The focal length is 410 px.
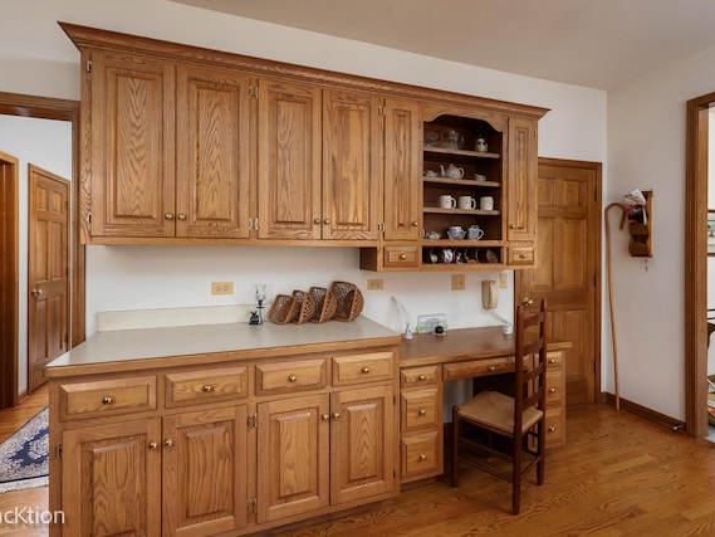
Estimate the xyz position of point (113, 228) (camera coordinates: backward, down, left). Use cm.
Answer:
(-196, -19, 118)

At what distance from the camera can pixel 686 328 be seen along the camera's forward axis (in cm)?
302

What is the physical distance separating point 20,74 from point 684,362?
4.66m

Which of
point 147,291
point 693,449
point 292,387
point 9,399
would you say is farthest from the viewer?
point 9,399

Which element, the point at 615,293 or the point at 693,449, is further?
the point at 615,293

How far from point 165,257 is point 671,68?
3.91 metres

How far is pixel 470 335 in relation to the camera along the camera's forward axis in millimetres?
2861

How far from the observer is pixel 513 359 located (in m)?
2.52

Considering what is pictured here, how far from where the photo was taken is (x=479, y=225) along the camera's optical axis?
3.01 m

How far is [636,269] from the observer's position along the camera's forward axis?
3.39m

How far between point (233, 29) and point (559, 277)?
122 inches

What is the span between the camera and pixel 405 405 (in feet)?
7.26

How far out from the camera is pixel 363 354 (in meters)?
2.08

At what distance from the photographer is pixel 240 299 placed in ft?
8.23

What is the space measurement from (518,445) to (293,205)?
176cm

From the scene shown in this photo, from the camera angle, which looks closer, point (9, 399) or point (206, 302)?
point (206, 302)

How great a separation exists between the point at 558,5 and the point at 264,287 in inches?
94.5

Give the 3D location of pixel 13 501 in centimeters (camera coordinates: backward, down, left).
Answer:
(-219, 126, 186)

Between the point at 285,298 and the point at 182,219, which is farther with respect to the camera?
the point at 285,298

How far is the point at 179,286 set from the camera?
2.39 m

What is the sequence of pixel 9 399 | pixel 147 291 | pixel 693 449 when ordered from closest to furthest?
1. pixel 147 291
2. pixel 693 449
3. pixel 9 399

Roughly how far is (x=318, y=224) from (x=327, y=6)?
1.28 m

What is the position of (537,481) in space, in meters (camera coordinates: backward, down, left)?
(-2.40, 1.26, -1.06)
